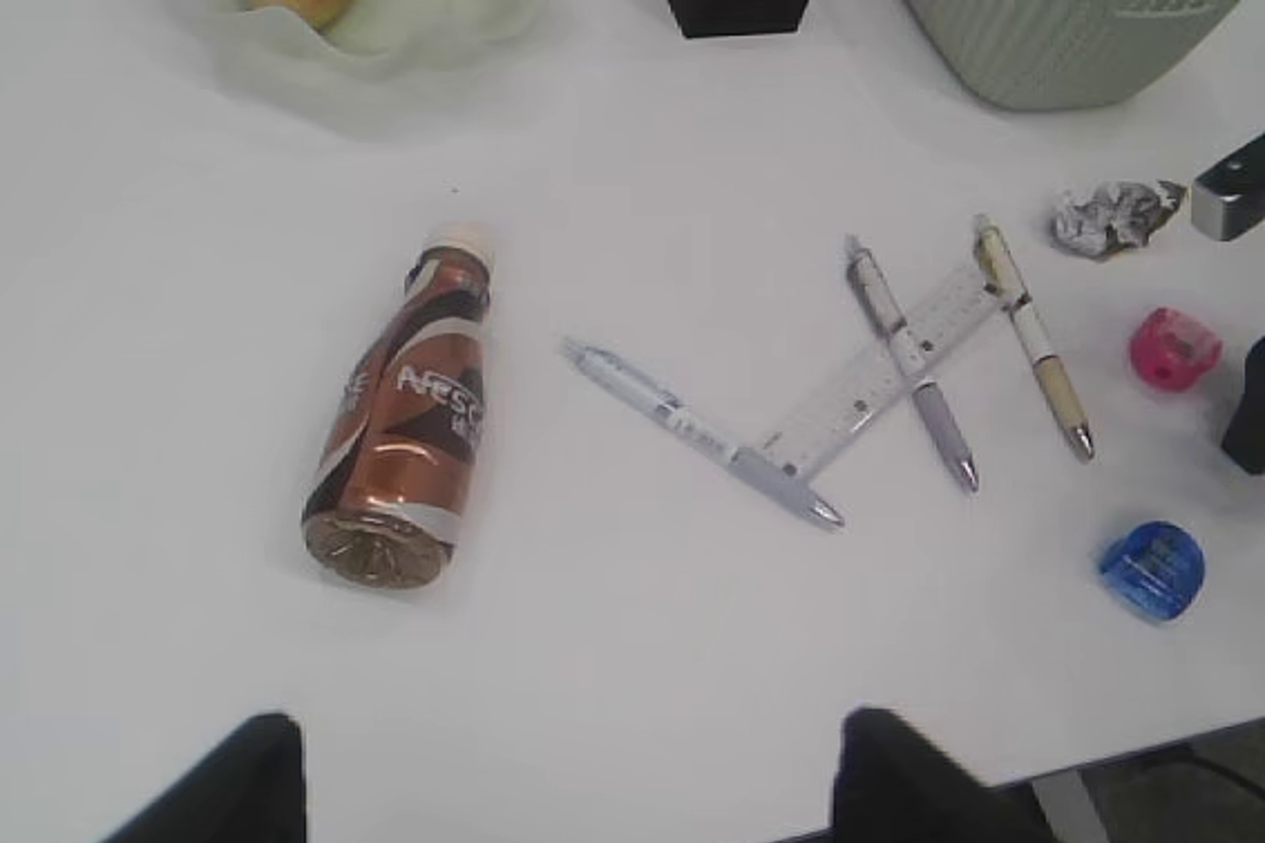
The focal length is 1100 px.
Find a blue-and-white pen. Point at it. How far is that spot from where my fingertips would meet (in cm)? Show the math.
Where the fingertips would meet: at (571, 789), depth ≈ 12.0 cm
Blue-and-white pen: at (597, 363), depth ≈ 49.9 cm
Forward = object depth - fingertip depth = 49.9 - 12.0 = 37.9 cm
Right of the fingertips ≈ 1.9 cm
Down from the fingertips ≈ -9.4 cm
Straight-line distance = √(forward² + right² + down²) = √(37.9² + 1.9² + (-9.4)²) = 39.1 cm
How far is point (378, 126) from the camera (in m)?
0.556
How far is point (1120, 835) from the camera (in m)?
1.246
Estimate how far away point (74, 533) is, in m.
0.430
